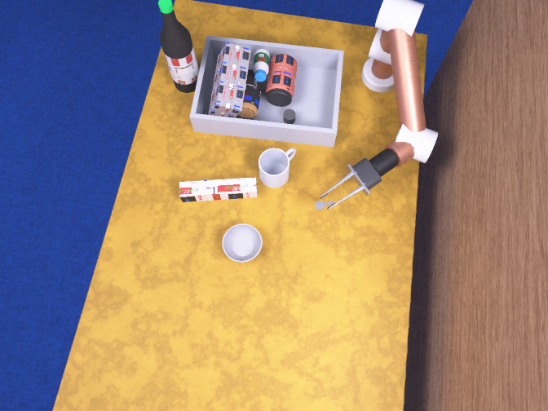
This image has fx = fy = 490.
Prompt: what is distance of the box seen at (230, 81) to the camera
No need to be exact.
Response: The distance from the camera to the box seen at (230, 81) is 4 ft.

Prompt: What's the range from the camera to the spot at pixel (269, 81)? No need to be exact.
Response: Seen from the camera, the spot at pixel (269, 81) lies at a depth of 4 ft.

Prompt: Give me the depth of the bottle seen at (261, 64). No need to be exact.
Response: From the viewpoint of this photo, the bottle seen at (261, 64) is 4 ft away.

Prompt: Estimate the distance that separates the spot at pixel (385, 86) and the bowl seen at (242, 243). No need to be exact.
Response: The bowl seen at (242, 243) lies at a distance from the spot at pixel (385, 86) of about 2 ft.

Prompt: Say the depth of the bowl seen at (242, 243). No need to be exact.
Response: Along the camera's viewing axis, the bowl seen at (242, 243) is 4 ft out.

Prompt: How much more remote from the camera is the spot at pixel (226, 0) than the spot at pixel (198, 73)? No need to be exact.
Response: Behind the spot at pixel (198, 73), at a greater camera distance, sits the spot at pixel (226, 0), by 4 ft.

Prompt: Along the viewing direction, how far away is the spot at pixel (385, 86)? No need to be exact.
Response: The spot at pixel (385, 86) appears at a camera distance of 4 ft.

